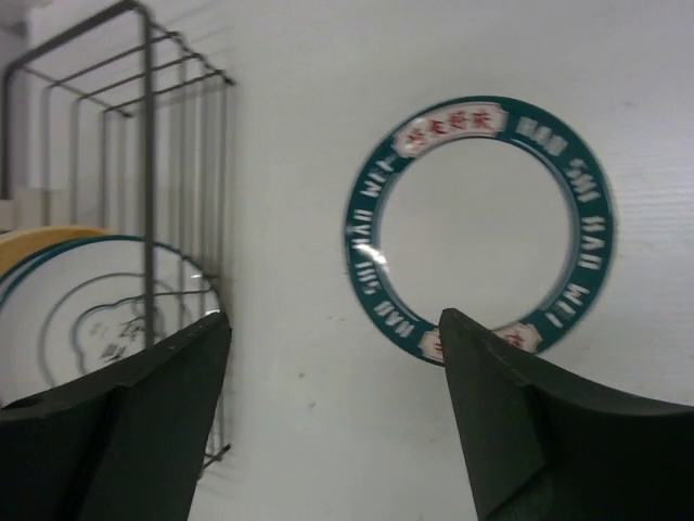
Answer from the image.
Q: Viewed in portrait after a clockwise quarter-turn, does the dish rack at (163,157) lie toward the top or bottom? Answer in JSON.
A: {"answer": "top"}
Q: I want a half-size crop that excludes the part of the dish rack at (163,157). Which half do I discard, left or right? Answer in JSON.
A: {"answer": "left"}
Q: Would the part of the tan plate at (17,244) be in the half of this photo touching the neighbouring image if the neighbour went on the left? Answer in JSON.
A: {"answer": "yes"}
